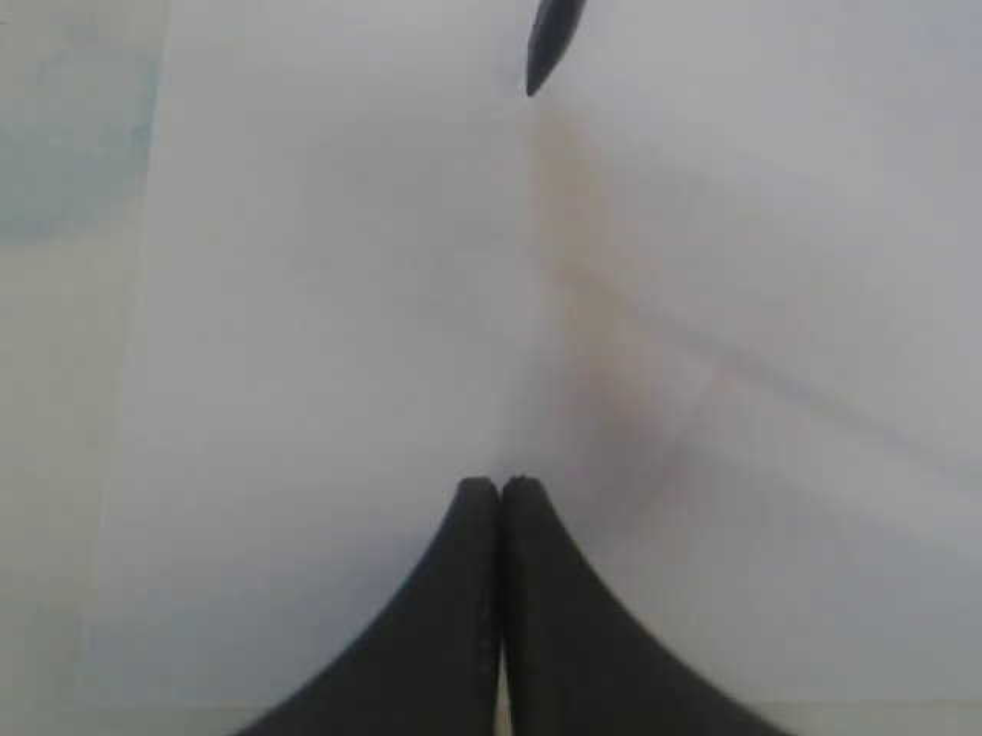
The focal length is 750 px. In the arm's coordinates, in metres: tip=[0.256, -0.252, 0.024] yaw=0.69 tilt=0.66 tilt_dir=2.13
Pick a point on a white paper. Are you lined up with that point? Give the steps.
White paper: pixel (669, 287)
Where the gripper would land if lowered vertically: (489, 538)
Offset right in the picture ~ 0.035 m
Offset up in the picture ~ 0.049 m
Picture right, in the arm's axes = (cos(yaw), sin(yaw)) = (cos(0.69), sin(0.69)) = (0.771, 0.637)
Picture up, in the arm's axes = (-sin(yaw), cos(yaw)) = (-0.637, 0.771)
Move = offset right * picture right + offset up * picture up = 0.035 * (0.771, 0.637) + 0.049 * (-0.637, 0.771) = (-0.004, 0.060) m
Goal = tip + move = (0.256, -0.252) + (-0.004, 0.060) = (0.252, -0.192) m
Length of the move = sqrt((-0.004)**2 + 0.060**2) = 0.060 m
Lined up (within 0.02 m)? 0.060 >= 0.02, so no
